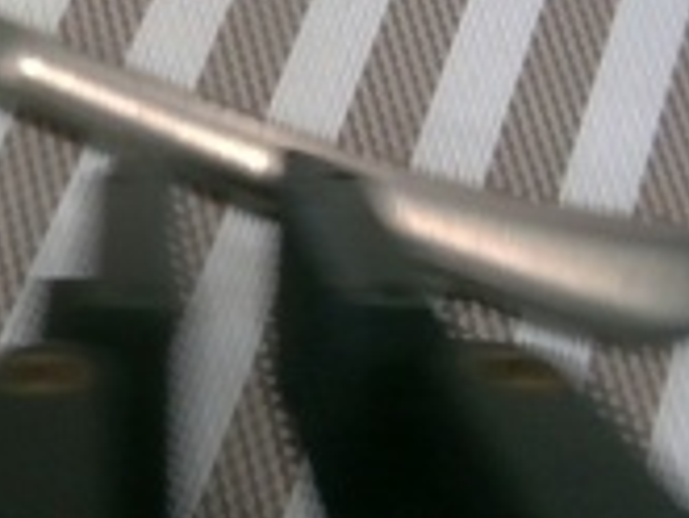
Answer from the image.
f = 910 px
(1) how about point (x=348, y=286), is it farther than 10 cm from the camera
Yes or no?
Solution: no
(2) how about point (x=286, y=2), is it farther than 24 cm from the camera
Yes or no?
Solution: no
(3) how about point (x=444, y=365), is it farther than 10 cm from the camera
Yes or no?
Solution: no
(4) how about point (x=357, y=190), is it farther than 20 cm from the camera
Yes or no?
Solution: no
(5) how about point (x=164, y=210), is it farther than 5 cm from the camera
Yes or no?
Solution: yes
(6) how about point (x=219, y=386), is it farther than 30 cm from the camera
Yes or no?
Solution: no
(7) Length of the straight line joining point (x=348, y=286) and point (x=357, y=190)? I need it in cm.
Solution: 2.1 cm
